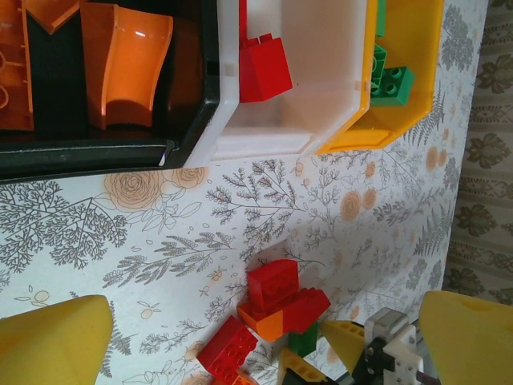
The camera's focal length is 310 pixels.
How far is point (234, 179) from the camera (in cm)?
26.9
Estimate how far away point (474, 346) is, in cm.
7.1
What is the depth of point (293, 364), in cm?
31.2
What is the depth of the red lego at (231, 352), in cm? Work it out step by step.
True size ~ 3.7 cm
Edges: (212, 337), (243, 362)
Size in pixels = sqrt((243 - 212)**2 + (362 - 337)**2) = 40 px
Depth = focal length * true size / size in pixels = 310 * 3.7 / 40 = 28.7 cm
